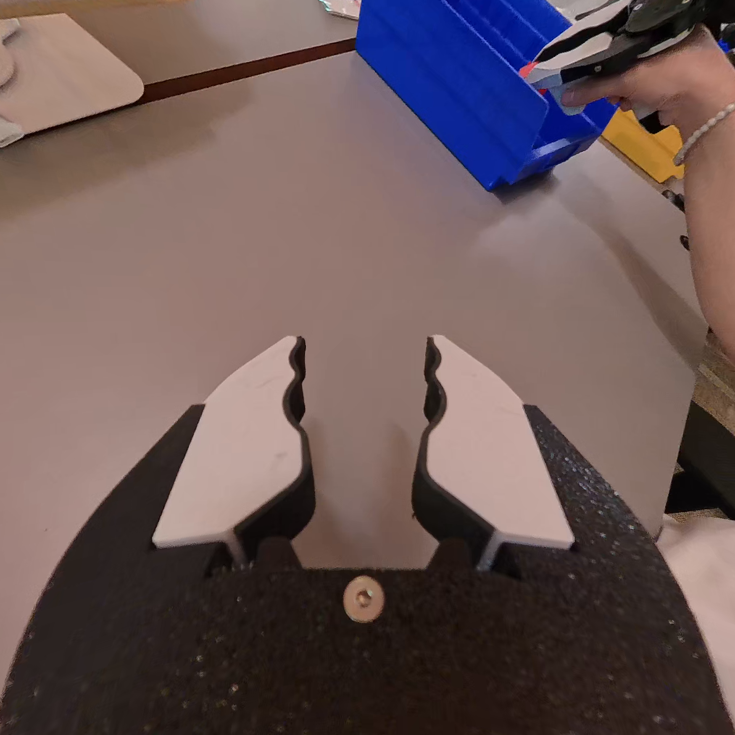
**How distant is the surface at (1, 28) from the bare grey table at (225, 248)?
(a) 0.257 m
(b) 0.070 m
(c) 0.494 m
(d) 0.134 m**
a

**How distant is the surface at (335, 669) from the surface at (298, 361)?
(a) 0.085 m
(b) 0.136 m**
a

**How distant is the surface at (67, 231) from the surface at (158, 254)?
(a) 0.100 m
(b) 0.019 m
(c) 0.033 m
(d) 0.058 m**
d

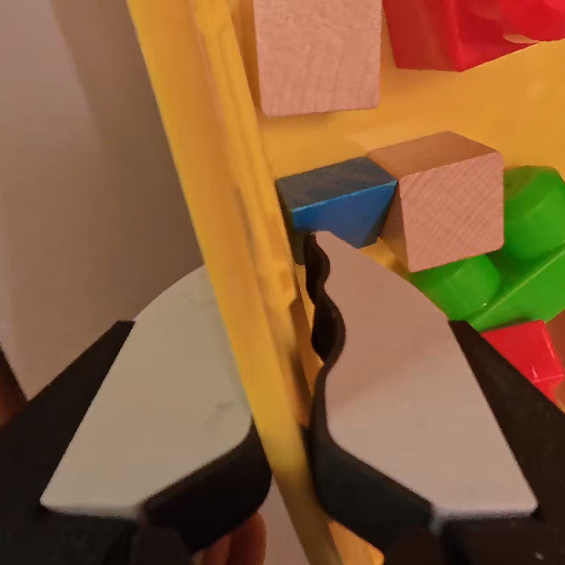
**How distant is the surface at (374, 312) from the yellow box at (185, 88)?
(a) 0.080 m
(b) 0.055 m**
b

**How distant is the surface at (523, 509) from the surface at (448, 333)?
(a) 0.071 m
(b) 0.049 m
(c) 0.024 m
(d) 0.034 m**
d

**How distant is the surface at (144, 137) from the surface at (238, 399)?
(a) 0.050 m
(b) 0.210 m
(c) 0.081 m
(d) 0.130 m**
d

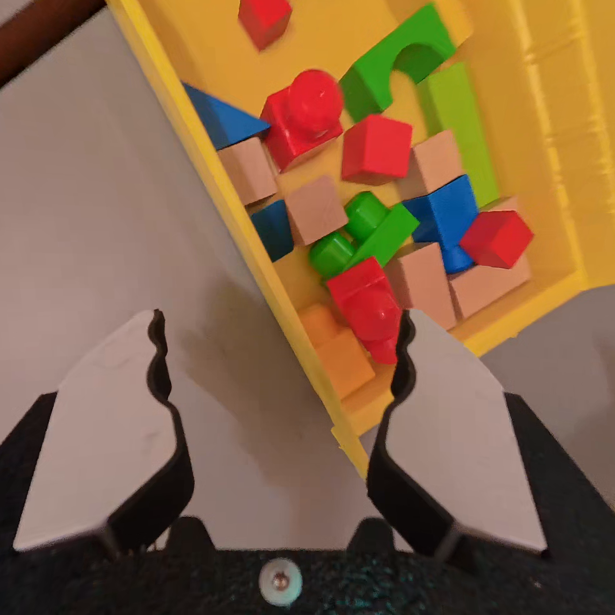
**How distant is the red peg block at (364, 303) from the surface at (529, 312)?
(a) 0.597 m
(b) 0.125 m
(c) 0.273 m**
b

**How distant is the surface at (419, 54) from the surface at (116, 261)?
(a) 0.219 m
(b) 0.441 m**
a

**How distant is the surface at (80, 139) from the surface at (590, 496)?
(a) 0.438 m
(b) 0.254 m
(c) 1.305 m
(d) 0.756 m**
b

